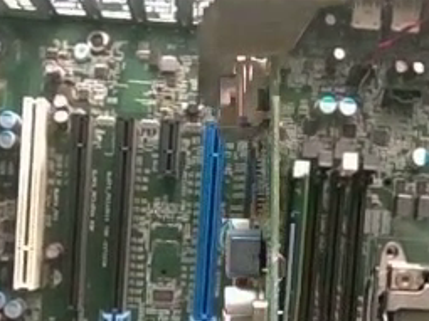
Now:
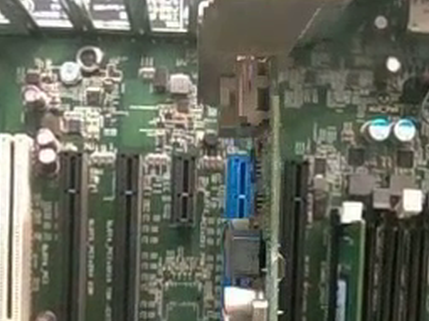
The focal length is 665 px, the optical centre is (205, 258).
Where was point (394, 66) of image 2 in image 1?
[340, 55]
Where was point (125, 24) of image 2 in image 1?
[126, 14]
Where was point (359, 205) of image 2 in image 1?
[307, 164]
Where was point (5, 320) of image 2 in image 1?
[23, 246]
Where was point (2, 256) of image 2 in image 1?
[22, 195]
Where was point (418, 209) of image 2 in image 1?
[354, 168]
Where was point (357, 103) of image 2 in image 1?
[311, 84]
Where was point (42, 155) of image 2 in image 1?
[57, 116]
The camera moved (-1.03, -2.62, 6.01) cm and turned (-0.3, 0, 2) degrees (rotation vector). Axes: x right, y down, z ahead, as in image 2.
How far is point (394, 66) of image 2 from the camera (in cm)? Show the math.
In image 1: (340, 55)
Lens distortion: small
With the camera's turn undone = (340, 55) rotated by (0.3, 0, -2) degrees = (333, 47)
Shift in x = 333 − 394 = -61 px
Pixels from centre = 333 − 205 = 128 px
Depth = (focal length × move right − pixels from centre × move ahead) / shift = (665 × (-1.03) − 128 × 6.01) / (-61) = (-684.95 − 769.28) / (-61) = -1454.23 / (-61) = 23.8 cm
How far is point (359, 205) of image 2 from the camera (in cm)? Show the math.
In image 1: (307, 164)
Lens distortion: small
With the camera's turn undone = (307, 164) rotated by (0.3, 0, -2) degrees = (304, 157)
Shift in x = 304 − 359 = -55 px
Pixels from centre = 304 − 205 = 99 px
Depth = (focal length × move right − pixels from centre × move ahead) / shift = (665 × (-1.03) − 99 × 6.01) / (-55) = (-684.95 − 594.99) / (-55) = -1279.94 / (-55) = 23.3 cm
